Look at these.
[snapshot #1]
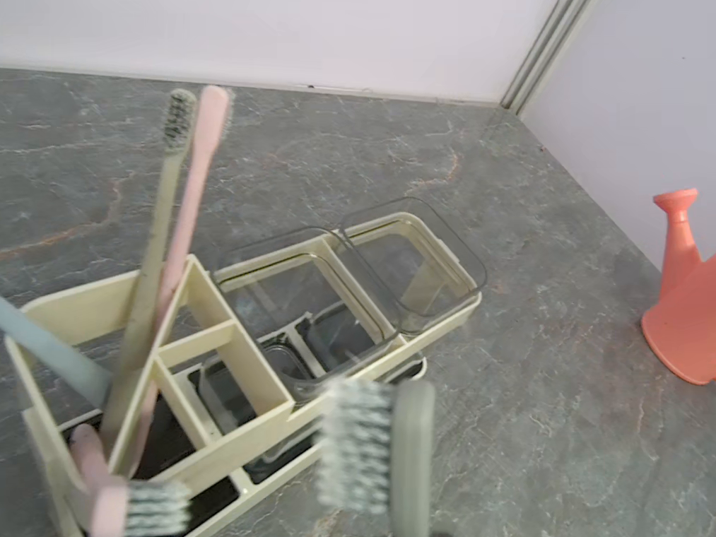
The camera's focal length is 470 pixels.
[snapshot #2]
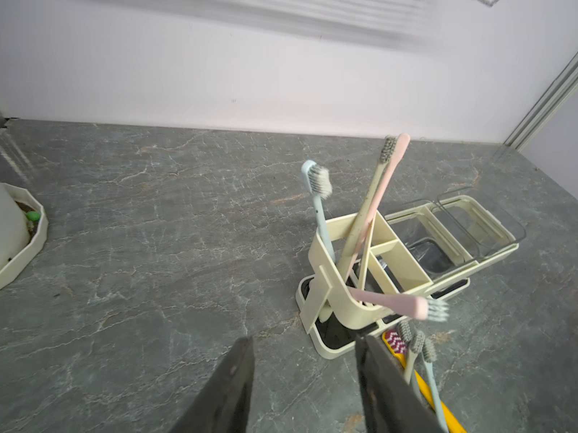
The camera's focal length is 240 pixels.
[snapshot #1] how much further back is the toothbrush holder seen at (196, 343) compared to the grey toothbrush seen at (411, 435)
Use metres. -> Approximately 0.117 metres.
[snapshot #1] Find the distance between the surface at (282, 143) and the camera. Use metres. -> Approximately 0.491 metres.
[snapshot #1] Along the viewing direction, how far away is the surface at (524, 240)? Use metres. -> Approximately 0.543 metres.
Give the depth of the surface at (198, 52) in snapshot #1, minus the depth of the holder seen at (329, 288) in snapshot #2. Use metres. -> 0.330 metres.
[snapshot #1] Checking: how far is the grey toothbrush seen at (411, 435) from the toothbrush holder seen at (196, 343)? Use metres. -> Approximately 0.138 metres.
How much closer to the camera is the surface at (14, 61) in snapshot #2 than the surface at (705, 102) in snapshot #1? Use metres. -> 0.212 metres.
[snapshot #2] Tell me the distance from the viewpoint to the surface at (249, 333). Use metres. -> Approximately 0.255 metres.
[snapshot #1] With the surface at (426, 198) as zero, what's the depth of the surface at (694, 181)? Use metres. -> Approximately 0.104 metres.
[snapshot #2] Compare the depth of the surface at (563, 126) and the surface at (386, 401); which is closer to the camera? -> The surface at (386, 401).
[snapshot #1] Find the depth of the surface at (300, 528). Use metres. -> Approximately 0.264 metres.
